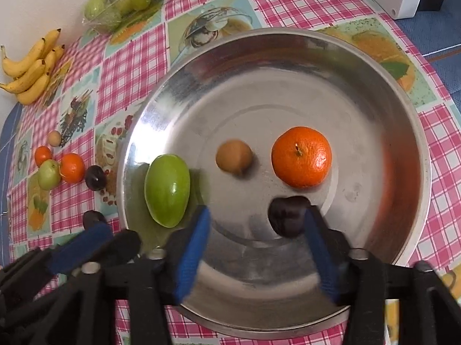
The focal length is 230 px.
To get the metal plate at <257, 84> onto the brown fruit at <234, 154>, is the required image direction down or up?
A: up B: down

B

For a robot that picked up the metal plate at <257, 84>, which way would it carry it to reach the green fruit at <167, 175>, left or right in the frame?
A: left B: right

A

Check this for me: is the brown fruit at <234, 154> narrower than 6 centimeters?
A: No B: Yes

B

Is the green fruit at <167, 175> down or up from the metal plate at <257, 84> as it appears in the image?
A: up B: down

B

